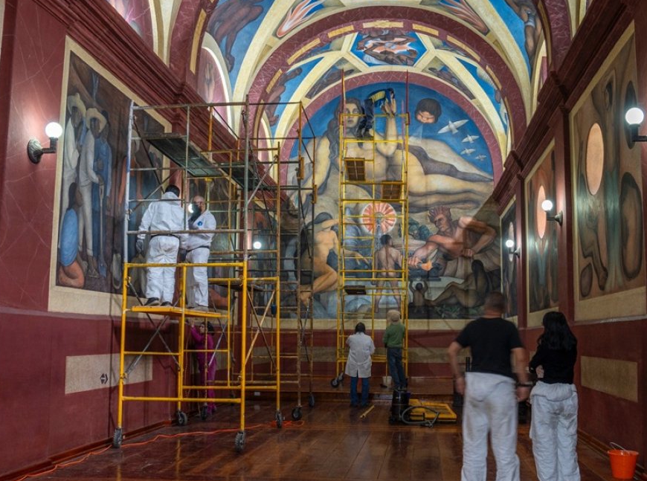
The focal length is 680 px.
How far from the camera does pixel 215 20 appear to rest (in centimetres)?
1328

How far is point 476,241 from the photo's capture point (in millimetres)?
19794

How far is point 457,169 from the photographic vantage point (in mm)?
20349

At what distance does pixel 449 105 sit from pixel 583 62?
1131 centimetres

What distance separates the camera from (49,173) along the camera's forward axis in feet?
23.9

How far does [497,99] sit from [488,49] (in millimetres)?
2816

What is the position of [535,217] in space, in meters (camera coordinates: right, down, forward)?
(4.36, -0.48, 13.70)

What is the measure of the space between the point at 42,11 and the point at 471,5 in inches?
394

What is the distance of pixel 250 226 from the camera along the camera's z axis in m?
16.8

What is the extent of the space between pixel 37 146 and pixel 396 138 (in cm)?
1491

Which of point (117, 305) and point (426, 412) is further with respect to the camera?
point (426, 412)

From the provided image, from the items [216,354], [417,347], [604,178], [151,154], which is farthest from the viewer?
[417,347]

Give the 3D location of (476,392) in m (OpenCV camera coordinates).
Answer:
(1.20, 1.20, 5.25)

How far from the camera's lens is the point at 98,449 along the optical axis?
8.13 metres

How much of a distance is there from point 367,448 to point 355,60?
1359cm

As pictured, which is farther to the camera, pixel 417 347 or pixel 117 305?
pixel 417 347

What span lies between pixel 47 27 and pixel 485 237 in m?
14.8

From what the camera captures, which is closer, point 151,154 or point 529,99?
point 151,154

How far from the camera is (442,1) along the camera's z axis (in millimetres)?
15347

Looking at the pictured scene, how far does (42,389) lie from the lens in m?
6.94

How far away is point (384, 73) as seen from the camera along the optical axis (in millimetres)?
20298

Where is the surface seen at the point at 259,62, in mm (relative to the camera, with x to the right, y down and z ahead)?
(-1455, -4123, 15888)

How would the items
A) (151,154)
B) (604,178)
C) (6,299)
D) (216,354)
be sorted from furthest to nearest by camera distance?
(216,354)
(151,154)
(604,178)
(6,299)
